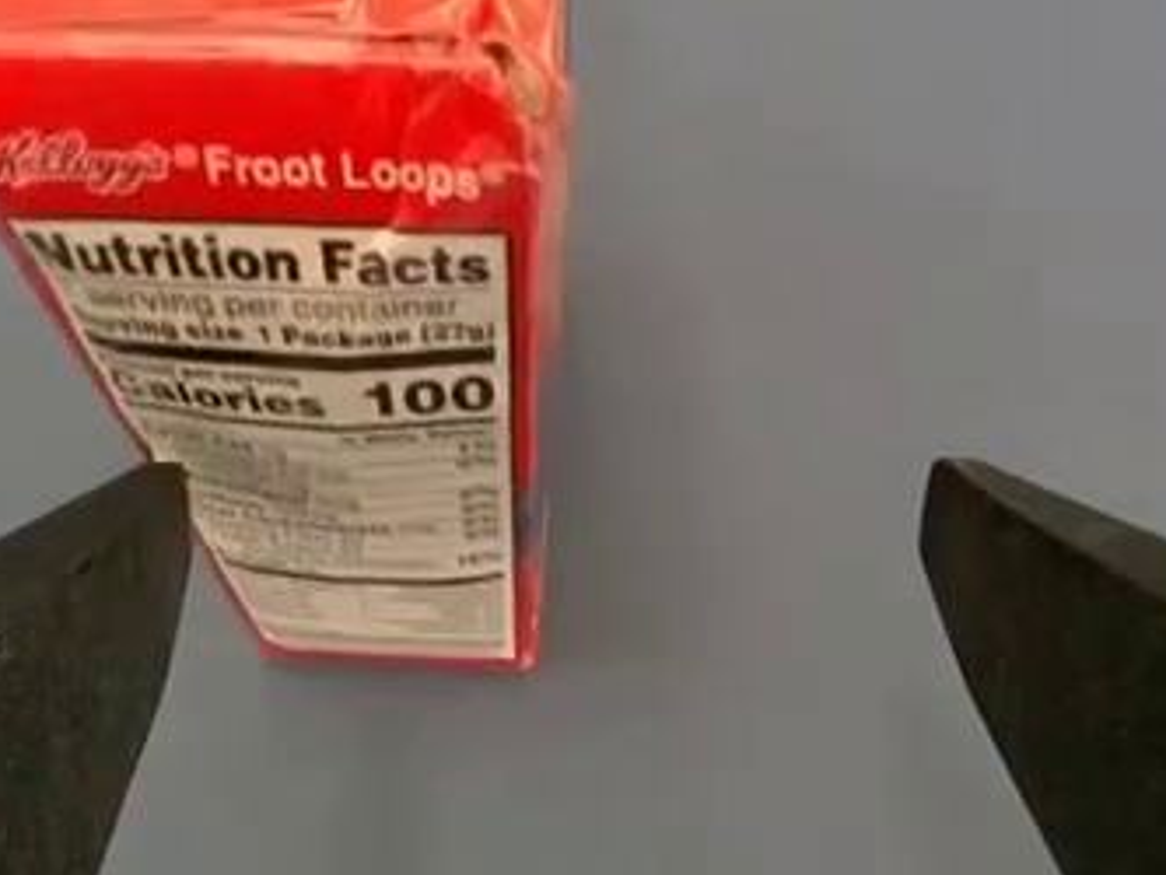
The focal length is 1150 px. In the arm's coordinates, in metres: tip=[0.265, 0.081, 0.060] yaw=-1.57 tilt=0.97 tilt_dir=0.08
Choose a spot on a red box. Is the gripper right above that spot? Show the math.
Red box: at (292, 162)
Going straight down, the gripper lands at: (600, 733)
Gap right in the image ≈ -0.017 m
Gap up in the image ≈ 0.007 m
Image right, in the arm's axes = (cos(yaw), sin(yaw)) = (cos(-1.57), sin(-1.57)) = (0.001, -1.000)
Image up, in the arm's axes = (-sin(yaw), cos(yaw)) = (1.000, 0.001)
Move = gap right × image right + gap up × image up = -0.017 × (0.001, -1.000) + 0.007 × (1.000, 0.001) = (0.007, 0.017) m
New position = tip + move = (0.265, 0.081) + (0.007, 0.017) = (0.272, 0.098) m
Length of the move = √(0.007² + 0.017²) = 0.018 m
Lined up (within 0.02 m)? 0.018 < 0.02, so yes
